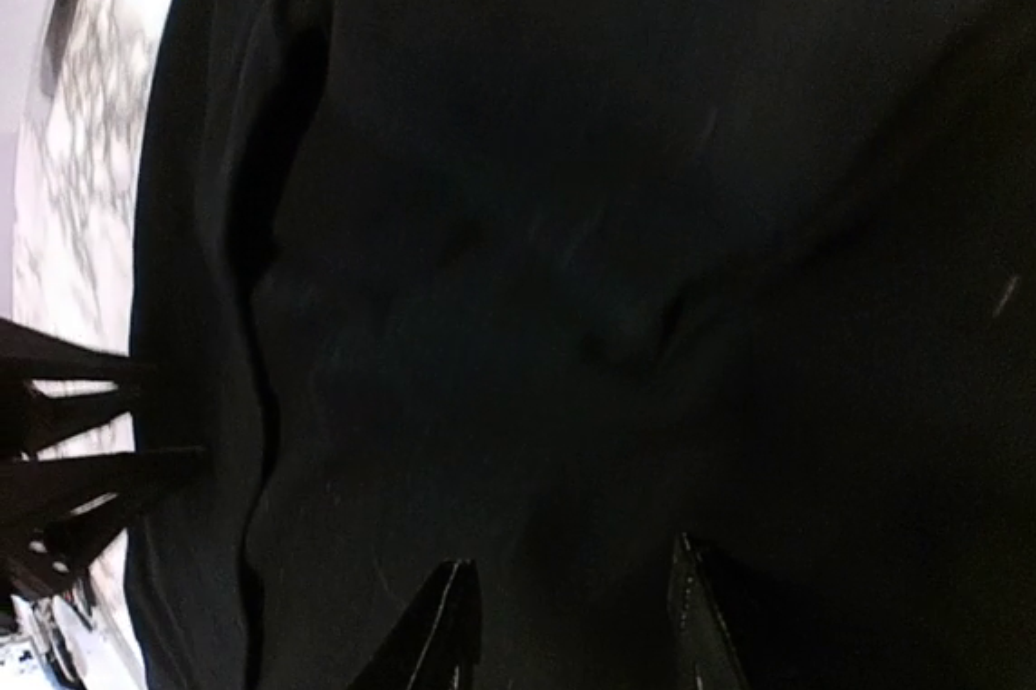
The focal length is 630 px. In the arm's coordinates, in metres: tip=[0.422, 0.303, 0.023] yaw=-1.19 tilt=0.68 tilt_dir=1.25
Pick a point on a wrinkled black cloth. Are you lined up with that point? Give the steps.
Wrinkled black cloth: at (634, 115)
Where the gripper would land if it went straight down: (620, 547)
Gap right in the picture ≈ 0.001 m
Gap up in the picture ≈ 0.078 m
Picture right, in the arm's axes = (cos(yaw), sin(yaw)) = (cos(-1.19), sin(-1.19)) = (0.372, -0.928)
Picture up, in the arm's axes = (-sin(yaw), cos(yaw)) = (0.928, 0.372)
Move = gap right × picture right + gap up × picture up = 0.001 × (0.372, -0.928) + 0.078 × (0.928, 0.372) = (0.073, 0.028) m
New position = tip + move = (0.422, 0.303) + (0.073, 0.028) = (0.495, 0.331) m
Length of the move = √(0.073² + 0.028²) = 0.078 m
Lined up (within 0.02 m)? 0.078 ≥ 0.02, so no
